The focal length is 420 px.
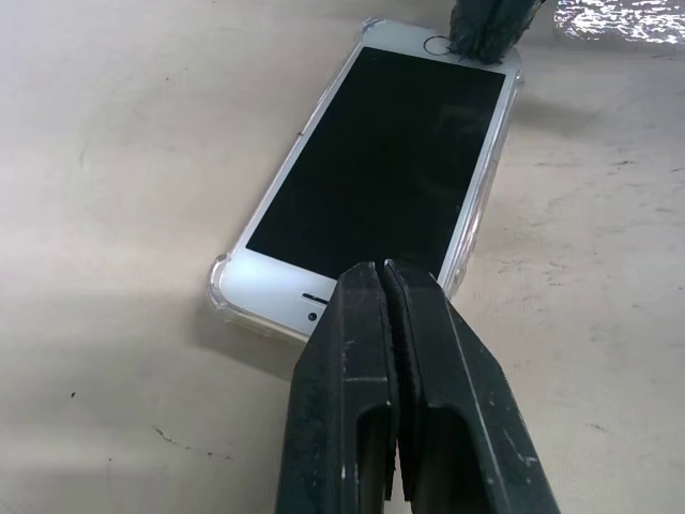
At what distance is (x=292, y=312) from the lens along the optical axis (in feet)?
0.343

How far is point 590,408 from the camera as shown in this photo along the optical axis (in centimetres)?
9.5

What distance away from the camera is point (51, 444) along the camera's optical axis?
0.308ft

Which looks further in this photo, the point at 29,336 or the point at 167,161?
the point at 167,161

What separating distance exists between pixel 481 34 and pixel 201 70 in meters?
0.103

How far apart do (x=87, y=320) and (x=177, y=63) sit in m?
0.108

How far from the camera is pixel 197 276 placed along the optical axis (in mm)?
117

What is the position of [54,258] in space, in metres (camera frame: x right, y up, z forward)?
(-0.084, 0.000, 0.122)

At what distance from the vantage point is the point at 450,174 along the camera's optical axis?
0.126 m

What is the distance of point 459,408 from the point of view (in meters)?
0.056

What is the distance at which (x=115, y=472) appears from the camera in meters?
0.090

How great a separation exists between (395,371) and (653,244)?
0.097m

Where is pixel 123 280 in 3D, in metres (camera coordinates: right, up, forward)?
(-0.061, -0.006, 0.117)

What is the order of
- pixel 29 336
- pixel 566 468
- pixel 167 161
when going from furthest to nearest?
pixel 167 161 > pixel 29 336 > pixel 566 468

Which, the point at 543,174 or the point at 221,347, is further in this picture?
the point at 543,174

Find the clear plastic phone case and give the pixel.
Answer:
[215, 285]

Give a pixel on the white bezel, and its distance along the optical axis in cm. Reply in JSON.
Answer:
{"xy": [280, 300], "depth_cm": 10.6}

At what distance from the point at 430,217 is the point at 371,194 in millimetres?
19

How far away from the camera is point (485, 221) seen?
0.123 metres
